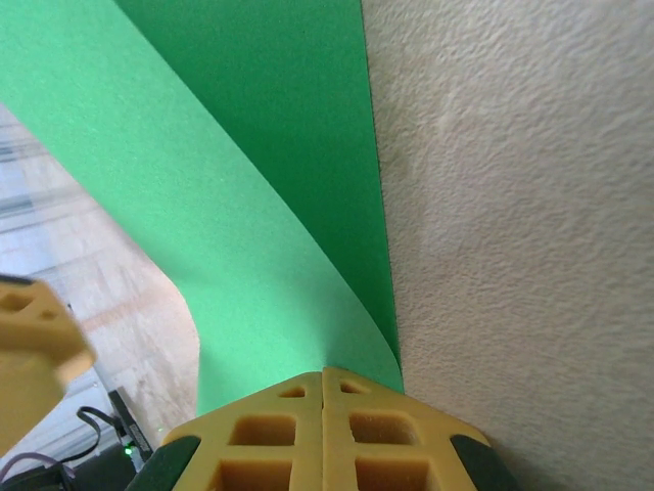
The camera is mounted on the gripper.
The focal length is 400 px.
Q1. Which one is farther, camera-wise: the point at (71, 209) or the point at (19, 411)?
A1. The point at (71, 209).

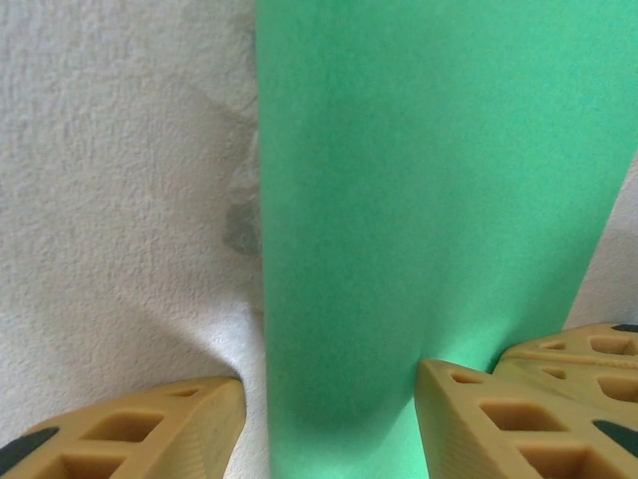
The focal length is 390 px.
Q2. Which one is farther, camera-wise: the point at (232, 167) or the point at (496, 261)?
A2. The point at (496, 261).

